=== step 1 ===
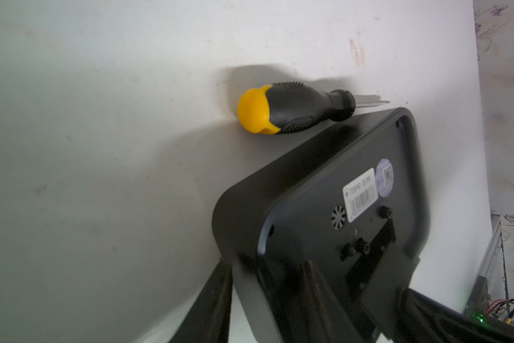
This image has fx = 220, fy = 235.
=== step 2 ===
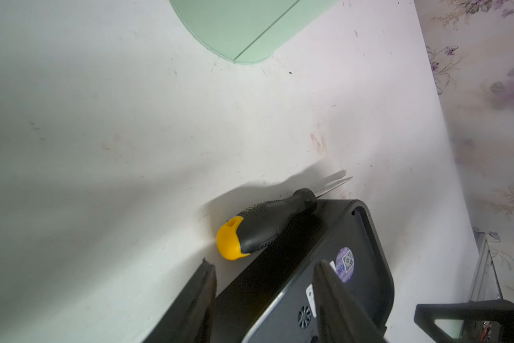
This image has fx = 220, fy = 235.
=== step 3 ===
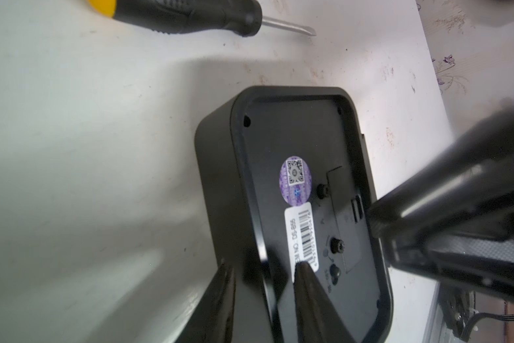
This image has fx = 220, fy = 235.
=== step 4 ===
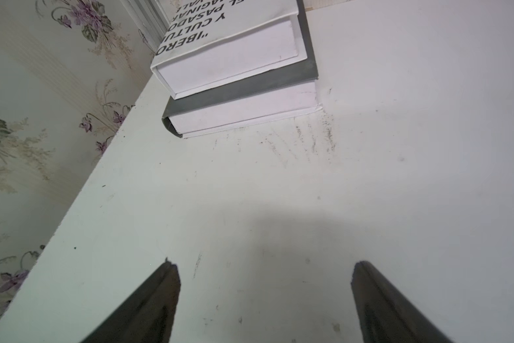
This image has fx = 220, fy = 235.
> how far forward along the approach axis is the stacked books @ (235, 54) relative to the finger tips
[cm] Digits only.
17.0
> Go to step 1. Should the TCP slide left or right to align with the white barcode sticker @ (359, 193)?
right
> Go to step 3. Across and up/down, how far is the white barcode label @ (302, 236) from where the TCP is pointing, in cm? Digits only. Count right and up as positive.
[+1.7, +0.4]
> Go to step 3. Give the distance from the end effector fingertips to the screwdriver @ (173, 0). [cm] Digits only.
11.6
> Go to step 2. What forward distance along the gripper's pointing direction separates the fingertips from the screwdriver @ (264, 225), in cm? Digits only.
4.6
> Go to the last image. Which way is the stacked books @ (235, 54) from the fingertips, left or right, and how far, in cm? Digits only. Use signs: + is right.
-3.1
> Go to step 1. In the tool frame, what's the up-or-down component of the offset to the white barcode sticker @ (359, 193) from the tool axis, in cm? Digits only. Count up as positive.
+0.8
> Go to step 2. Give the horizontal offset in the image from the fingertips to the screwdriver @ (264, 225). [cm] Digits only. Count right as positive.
-0.2
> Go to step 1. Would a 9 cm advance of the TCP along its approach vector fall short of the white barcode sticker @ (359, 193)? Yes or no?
no
